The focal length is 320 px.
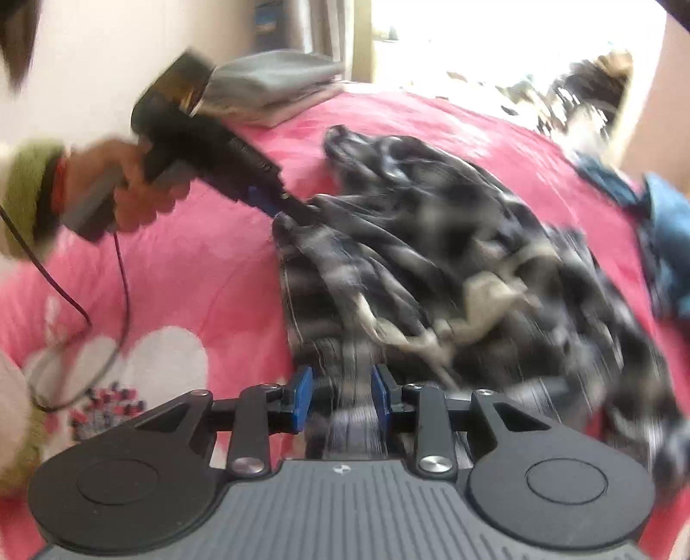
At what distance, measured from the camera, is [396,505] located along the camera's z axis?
4.7 cm

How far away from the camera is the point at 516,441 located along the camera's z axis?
0.200 feet

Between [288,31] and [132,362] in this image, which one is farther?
[288,31]

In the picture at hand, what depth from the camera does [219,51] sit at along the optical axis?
35.04 inches

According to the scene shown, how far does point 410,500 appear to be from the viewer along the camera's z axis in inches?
1.87

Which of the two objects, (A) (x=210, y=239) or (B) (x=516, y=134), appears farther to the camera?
(B) (x=516, y=134)

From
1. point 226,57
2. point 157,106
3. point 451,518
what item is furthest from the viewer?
point 226,57

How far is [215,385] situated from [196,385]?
17 millimetres

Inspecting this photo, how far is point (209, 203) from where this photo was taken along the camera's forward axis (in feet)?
1.149

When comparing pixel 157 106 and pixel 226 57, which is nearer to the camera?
pixel 157 106

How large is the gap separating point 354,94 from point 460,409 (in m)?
0.712

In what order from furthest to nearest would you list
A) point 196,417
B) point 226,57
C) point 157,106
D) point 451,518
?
point 226,57
point 157,106
point 196,417
point 451,518

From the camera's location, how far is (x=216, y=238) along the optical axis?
0.317 meters

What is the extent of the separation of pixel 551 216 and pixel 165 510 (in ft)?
1.700

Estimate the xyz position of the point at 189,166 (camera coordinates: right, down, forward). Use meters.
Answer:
(-0.114, -0.094, 0.197)

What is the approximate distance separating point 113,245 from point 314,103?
1.444 feet

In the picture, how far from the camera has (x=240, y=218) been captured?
336mm

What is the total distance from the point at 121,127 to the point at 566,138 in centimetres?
212.6

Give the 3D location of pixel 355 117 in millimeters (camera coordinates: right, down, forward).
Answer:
(12, -333, 529)

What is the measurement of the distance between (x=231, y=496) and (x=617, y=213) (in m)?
0.668

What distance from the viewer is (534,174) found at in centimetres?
45.9

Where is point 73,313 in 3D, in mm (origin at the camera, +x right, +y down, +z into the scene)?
(-305, 18, 258)

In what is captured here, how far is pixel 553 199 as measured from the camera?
1.394 feet
